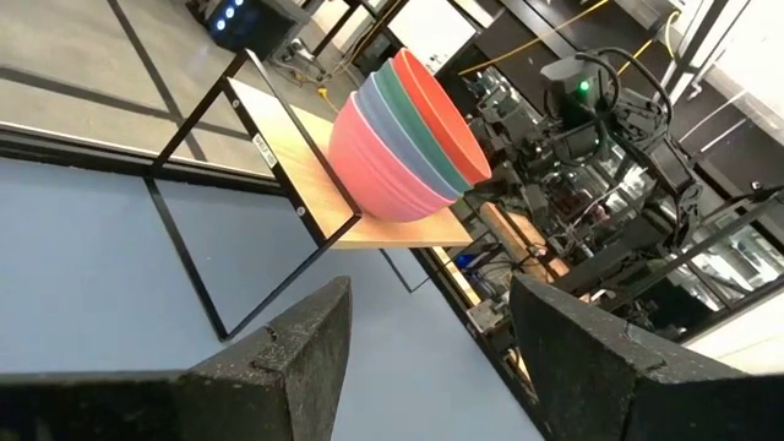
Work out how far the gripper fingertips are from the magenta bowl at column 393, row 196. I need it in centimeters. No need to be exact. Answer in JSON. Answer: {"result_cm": 25}
